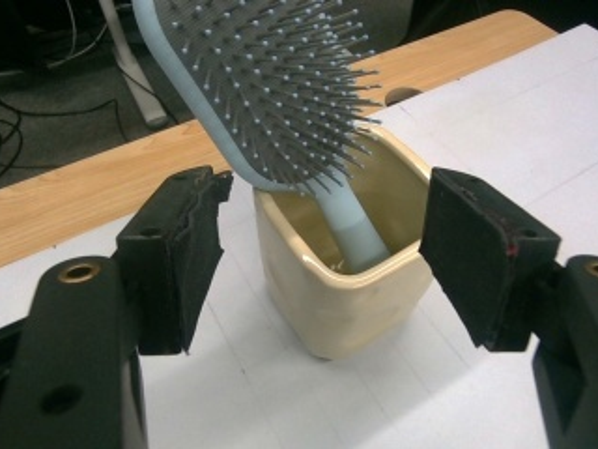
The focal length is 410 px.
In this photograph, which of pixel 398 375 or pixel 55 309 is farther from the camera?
pixel 398 375

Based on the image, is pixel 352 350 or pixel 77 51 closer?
pixel 352 350

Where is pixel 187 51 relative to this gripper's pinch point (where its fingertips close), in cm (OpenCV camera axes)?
(-4.4, -5.5, 3.2)

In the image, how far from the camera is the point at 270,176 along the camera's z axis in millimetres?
175

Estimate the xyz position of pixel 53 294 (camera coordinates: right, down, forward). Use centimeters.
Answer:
(-4.1, 1.2, 6.7)

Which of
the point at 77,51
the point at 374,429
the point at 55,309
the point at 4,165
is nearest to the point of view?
the point at 55,309

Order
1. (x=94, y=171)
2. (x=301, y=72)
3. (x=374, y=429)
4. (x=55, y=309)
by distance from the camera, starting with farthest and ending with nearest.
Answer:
1. (x=94, y=171)
2. (x=374, y=429)
3. (x=301, y=72)
4. (x=55, y=309)

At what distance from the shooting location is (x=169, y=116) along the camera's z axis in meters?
1.366

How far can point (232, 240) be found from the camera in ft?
0.993

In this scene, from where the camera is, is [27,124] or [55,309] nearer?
[55,309]

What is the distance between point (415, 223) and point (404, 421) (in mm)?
116

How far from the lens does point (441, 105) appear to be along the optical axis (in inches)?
15.41

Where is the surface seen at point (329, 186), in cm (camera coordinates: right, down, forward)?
(1.5, -1.9, 19.8)

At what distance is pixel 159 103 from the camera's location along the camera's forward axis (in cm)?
138.5

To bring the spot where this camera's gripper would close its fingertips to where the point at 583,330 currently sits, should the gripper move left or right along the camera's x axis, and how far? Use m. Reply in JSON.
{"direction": "right", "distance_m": 0.040}

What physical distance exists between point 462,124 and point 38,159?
1.310 metres

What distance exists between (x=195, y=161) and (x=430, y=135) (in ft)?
0.706

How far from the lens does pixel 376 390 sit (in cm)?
24.3

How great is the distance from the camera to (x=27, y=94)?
1.431m

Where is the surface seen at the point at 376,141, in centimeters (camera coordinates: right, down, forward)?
(4.1, -4.4, 21.5)

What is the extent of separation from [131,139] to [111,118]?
0.445 feet

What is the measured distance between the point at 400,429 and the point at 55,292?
0.219 meters

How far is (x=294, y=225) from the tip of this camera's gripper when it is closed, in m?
0.140

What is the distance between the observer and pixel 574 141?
1.198 ft

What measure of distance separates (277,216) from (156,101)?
52.82 inches

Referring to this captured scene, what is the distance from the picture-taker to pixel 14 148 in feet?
4.213

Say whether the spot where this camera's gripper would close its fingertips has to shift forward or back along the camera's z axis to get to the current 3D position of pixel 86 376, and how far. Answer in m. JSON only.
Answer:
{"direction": "back", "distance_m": 0.055}
